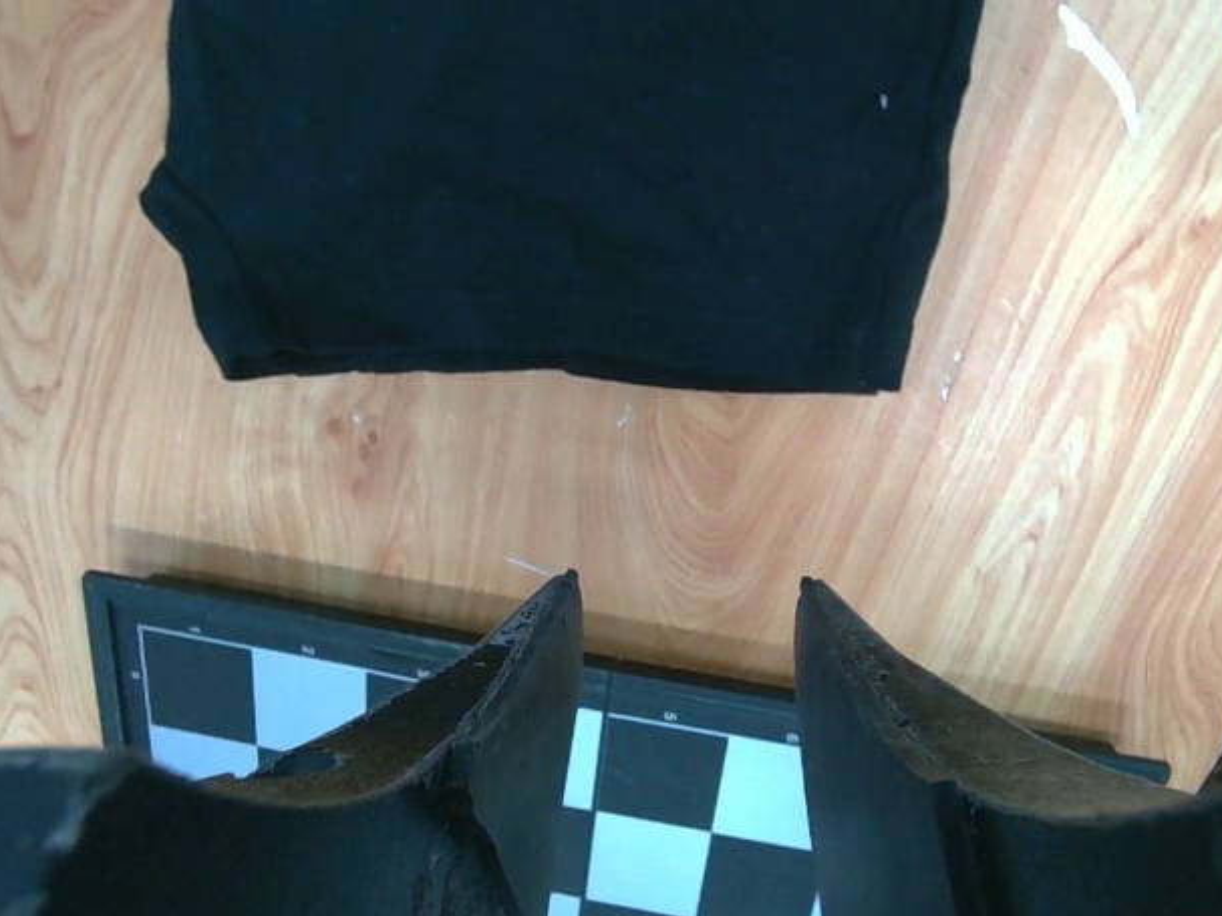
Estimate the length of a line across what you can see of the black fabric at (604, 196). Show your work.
Physical size ≈ 19.4 cm
Endpoints: (143, 196), (945, 196)
Size in the image = 945 − 143 = 802 px
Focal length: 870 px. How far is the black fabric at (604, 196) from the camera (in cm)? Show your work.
Depth = focal length × physical size ÷ size in the image = 870 × 19.4 ÷ 802 = 21.0 cm
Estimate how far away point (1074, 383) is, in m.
0.226
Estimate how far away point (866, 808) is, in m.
0.087
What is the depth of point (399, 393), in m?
0.245
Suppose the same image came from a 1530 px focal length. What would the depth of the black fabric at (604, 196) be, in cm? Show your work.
Depth = focal length × physical size ÷ size in the image = 1530 × 19.4 ÷ 802 = 37.0 cm
